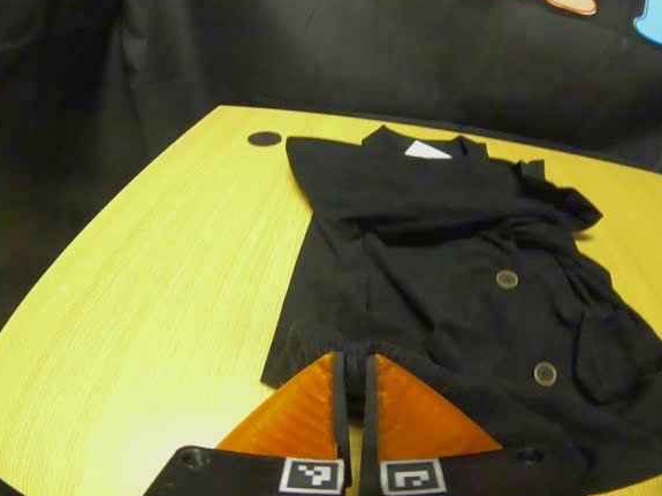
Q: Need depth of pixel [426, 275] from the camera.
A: Approximately 29.1 centimetres.
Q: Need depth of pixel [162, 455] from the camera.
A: Approximately 17.5 centimetres.
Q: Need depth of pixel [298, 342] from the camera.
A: Approximately 22.0 centimetres.
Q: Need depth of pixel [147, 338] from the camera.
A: Approximately 24.0 centimetres.
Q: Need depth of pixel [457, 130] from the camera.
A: Approximately 70.5 centimetres.
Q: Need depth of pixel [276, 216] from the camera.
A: Approximately 36.0 centimetres.
